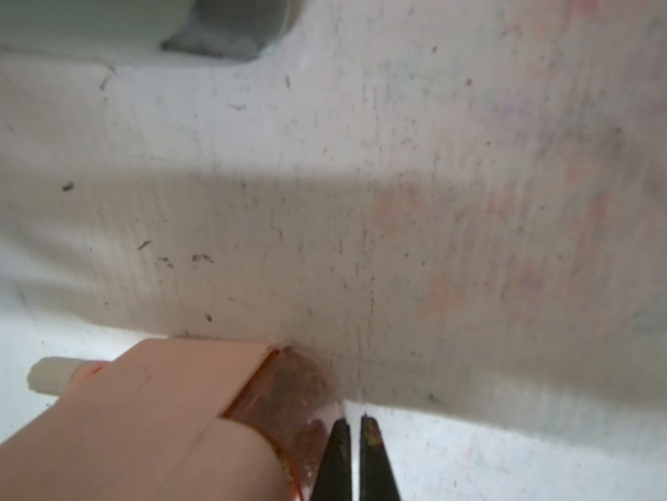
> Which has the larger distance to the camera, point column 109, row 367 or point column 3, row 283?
Point column 3, row 283.
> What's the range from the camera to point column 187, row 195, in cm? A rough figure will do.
10 cm.
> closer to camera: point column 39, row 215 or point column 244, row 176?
Point column 244, row 176.
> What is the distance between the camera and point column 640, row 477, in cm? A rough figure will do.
9 cm.
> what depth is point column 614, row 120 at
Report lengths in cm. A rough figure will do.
7 cm.
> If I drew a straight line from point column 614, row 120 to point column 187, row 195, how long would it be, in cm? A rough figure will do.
11 cm.
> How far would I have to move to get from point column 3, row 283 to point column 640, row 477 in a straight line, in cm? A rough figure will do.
23 cm.
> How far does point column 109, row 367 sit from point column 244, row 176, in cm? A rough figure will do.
7 cm.
